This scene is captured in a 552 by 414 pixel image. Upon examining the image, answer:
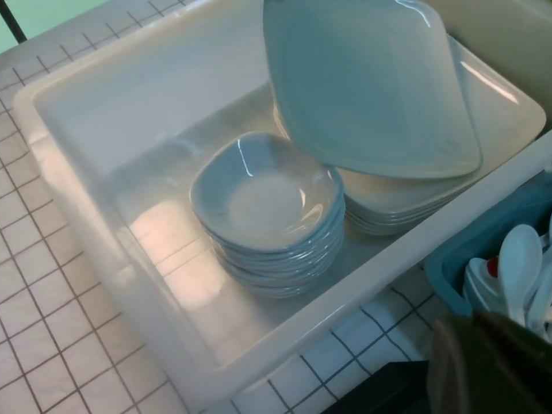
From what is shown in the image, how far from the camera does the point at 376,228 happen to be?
0.52 metres

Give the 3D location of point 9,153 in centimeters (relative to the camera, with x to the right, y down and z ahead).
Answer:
(-35.8, -7.1, 70.8)

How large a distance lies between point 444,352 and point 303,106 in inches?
16.12

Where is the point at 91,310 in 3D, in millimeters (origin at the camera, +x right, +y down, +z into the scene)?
(-199, 112, 562)

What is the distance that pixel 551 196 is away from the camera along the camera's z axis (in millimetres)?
503

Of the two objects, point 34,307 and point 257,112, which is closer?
point 34,307

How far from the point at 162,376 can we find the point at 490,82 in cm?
47.5

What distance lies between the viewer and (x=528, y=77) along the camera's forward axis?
0.58 metres

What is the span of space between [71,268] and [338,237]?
1.029 feet

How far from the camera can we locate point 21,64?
81.2 cm

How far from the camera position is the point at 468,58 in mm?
614

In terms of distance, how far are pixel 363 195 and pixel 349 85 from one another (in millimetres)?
113

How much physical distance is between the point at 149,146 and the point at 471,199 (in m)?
0.41

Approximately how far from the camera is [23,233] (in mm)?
630

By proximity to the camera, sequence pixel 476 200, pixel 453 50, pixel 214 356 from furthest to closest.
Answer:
pixel 453 50
pixel 214 356
pixel 476 200

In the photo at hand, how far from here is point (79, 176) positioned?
1.613 feet

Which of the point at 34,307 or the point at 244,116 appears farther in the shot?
the point at 244,116

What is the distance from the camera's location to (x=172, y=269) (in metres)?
0.58

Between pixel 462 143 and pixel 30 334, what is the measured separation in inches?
19.76

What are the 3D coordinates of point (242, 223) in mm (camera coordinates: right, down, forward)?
(-31, 15, 479)

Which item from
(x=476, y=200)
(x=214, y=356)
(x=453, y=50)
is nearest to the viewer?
(x=476, y=200)

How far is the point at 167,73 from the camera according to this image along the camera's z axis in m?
0.62

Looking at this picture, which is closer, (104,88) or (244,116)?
(104,88)
